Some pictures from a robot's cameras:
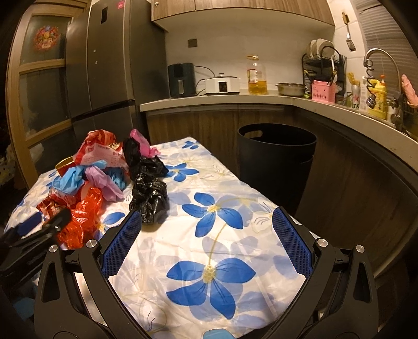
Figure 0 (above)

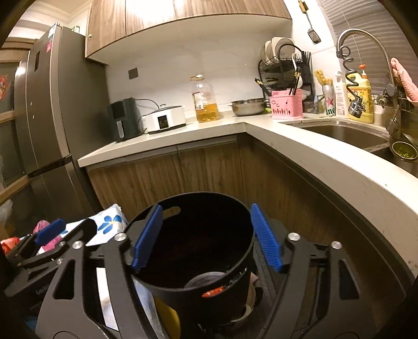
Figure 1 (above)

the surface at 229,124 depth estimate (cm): 70.3
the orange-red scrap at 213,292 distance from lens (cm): 15.1
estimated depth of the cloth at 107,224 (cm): 39.3
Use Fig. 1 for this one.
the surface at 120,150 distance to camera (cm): 73.3
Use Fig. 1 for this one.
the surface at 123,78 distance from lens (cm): 108.9
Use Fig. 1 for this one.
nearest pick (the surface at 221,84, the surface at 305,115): surface at 305,115
